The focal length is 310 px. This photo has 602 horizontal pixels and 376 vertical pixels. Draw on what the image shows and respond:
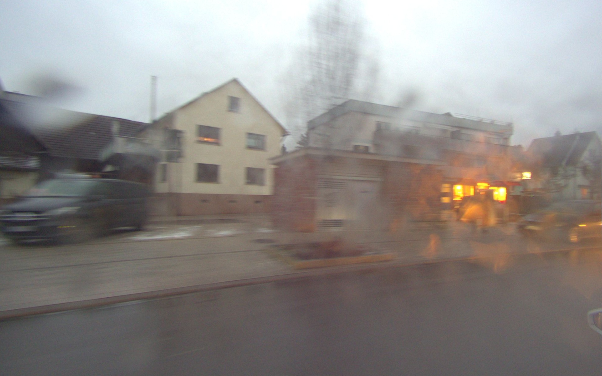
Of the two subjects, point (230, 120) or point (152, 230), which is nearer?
point (152, 230)

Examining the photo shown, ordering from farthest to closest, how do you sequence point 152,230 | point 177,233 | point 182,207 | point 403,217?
1. point 182,207
2. point 403,217
3. point 152,230
4. point 177,233

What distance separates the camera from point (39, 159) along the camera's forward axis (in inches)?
1013

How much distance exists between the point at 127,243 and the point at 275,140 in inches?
747

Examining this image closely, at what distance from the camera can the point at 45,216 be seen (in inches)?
311

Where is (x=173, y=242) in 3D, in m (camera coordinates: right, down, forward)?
(-3.44, 1.33, 8.20)

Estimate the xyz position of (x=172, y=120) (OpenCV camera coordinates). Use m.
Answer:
(-9.02, -4.64, 21.35)

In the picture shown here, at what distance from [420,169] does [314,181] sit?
5108 millimetres

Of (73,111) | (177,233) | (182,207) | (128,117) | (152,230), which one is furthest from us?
(128,117)

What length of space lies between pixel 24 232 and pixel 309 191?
320 inches

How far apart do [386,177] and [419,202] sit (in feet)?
6.72

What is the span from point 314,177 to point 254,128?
14.7 metres

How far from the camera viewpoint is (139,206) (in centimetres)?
1195

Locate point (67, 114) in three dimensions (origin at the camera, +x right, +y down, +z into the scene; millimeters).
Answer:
(-24872, -7711, 32528)

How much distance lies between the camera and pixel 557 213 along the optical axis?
10.5m

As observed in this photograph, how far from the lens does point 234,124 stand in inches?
936

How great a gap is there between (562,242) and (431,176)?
5.07 metres

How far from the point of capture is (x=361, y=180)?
1244cm

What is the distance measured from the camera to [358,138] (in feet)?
99.9

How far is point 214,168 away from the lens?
22966mm

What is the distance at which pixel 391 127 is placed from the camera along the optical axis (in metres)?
32.1

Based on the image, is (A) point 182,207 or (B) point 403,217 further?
(A) point 182,207

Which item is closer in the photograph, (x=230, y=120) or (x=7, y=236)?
(x=7, y=236)
